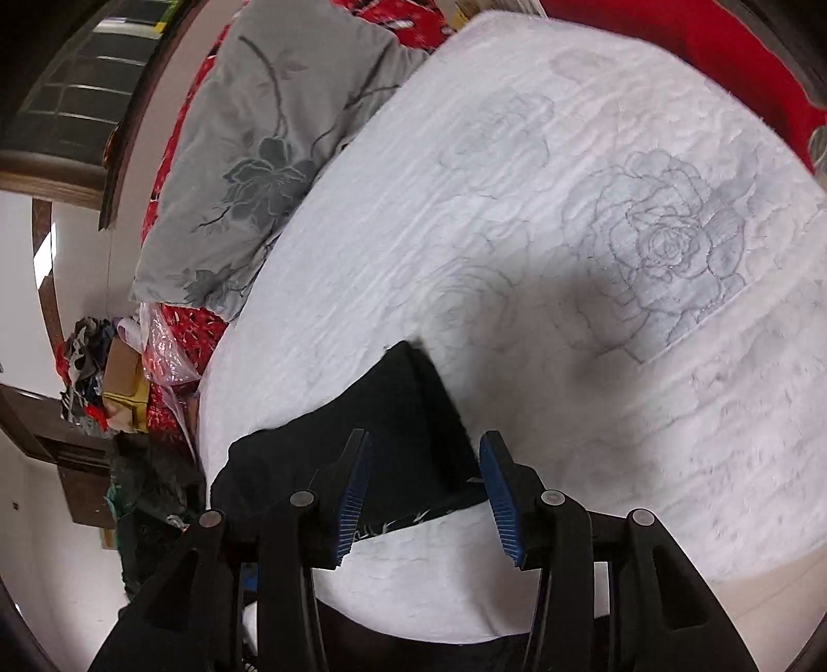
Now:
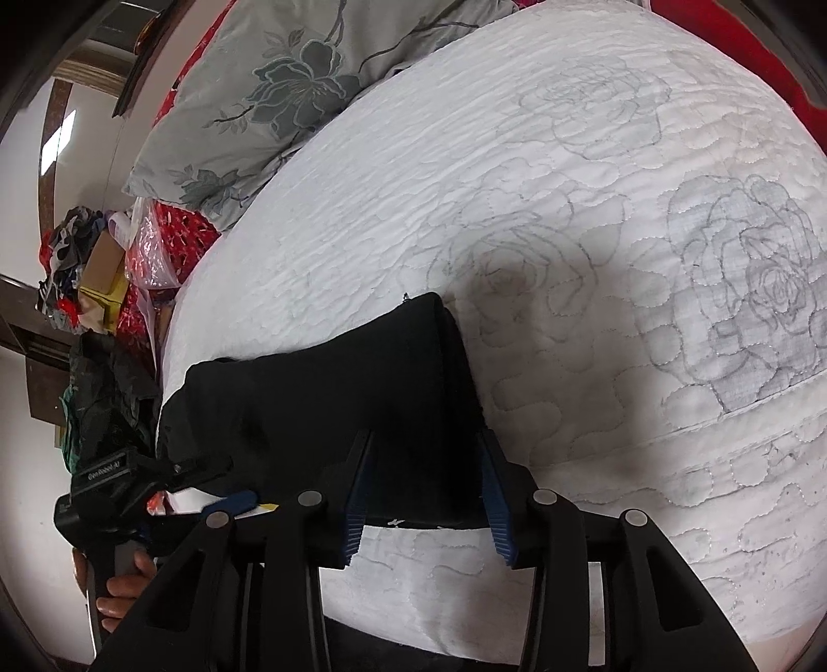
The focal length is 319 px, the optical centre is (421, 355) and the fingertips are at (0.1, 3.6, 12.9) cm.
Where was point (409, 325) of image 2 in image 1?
[393, 368]
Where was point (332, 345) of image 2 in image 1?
[346, 397]
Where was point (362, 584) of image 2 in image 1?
[409, 582]
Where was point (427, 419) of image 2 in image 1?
[422, 433]
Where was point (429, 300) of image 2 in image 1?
[402, 346]
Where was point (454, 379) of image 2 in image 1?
[434, 400]
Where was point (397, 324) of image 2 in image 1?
[387, 370]
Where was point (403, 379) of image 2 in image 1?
[400, 408]
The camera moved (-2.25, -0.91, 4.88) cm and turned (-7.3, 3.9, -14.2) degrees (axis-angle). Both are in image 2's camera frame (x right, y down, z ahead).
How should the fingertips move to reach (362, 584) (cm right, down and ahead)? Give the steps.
In image 1: (409, 582)
Lens distortion: large, but it has little effect on this depth
Corrected for the turn = (409, 582) rotated by (7.3, -3.9, 14.2) degrees = (342, 516)
Shift in y = 516 - 584 = -68 px
Pixels from centre = 516 - 355 = 161 px
Depth = (focal length * move down - pixels from centre * move ahead) / shift = (319 * (-0.91) - 161 * 4.88) / (-68) = (-290.29 - 785.68) / (-68) = -1075.97 / (-68) = 15.8 cm
Right of the camera: about -3.7 cm
Down from the camera: about 14.2 cm
Offset = (right, down, depth) - fingertips = (-3.7, 14.2, 15.8) - (0.1, 3.6, 12.9) = (-3.8, 10.6, 2.9) cm
Would closing now pinch that exact spot? no
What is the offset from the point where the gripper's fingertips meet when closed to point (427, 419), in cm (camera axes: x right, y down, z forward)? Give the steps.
In image 1: (422, 433)
Lens distortion: small
Corrected for the turn = (422, 433) rotated by (7.3, -3.9, 14.2) degrees = (387, 387)
Shift in x = 387 - 427 = -40 px
Pixels from centre = 387 - 421 = -34 px
Depth = (focal length * move right - pixels from centre * move ahead) / shift = (319 * (-2.25) - (-34) * 4.88) / (-40) = (-717.75 - (-165.92)) / (-40) = -551.83 / (-40) = 13.8 cm
Right of the camera = (x - centre x) * depth / focal length = (427 - 421) * 13.8 / 319 = 0.3 cm
Down from the camera = (y - centre y) * depth / focal length = (419 - 355) * 13.8 / 319 = 2.8 cm
Offset = (right, down, depth) - fingertips = (0.3, 2.8, 13.8) - (0.1, 3.6, 12.9) = (0.2, -0.8, 0.9) cm
Would closing now pinch that exact spot? maybe
